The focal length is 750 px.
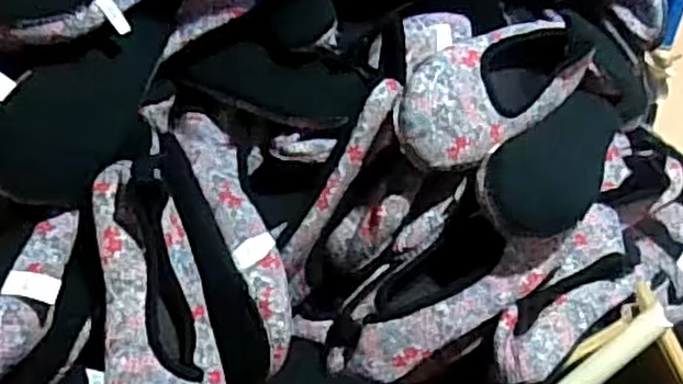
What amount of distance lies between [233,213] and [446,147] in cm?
19.0

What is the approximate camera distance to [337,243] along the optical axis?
693 millimetres

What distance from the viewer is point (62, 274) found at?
24.53 inches

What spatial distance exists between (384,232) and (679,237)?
0.462m

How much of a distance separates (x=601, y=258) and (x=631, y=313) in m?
0.059

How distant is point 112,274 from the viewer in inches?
23.63

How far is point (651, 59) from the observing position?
2.996 feet

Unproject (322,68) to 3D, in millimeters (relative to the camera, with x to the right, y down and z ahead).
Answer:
(-17, -125, 786)

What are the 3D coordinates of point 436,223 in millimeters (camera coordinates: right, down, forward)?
(88, 29, 682)

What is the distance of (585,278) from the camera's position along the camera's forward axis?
659mm

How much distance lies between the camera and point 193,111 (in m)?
0.805

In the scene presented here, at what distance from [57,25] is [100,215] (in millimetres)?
160

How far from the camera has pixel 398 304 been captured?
0.621 metres

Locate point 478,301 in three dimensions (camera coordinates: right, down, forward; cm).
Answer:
(11.7, 9.3, 62.6)

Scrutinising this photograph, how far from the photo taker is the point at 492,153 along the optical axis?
25.12 inches

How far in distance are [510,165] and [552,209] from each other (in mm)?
57

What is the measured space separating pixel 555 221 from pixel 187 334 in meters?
0.311

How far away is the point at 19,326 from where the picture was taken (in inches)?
22.87
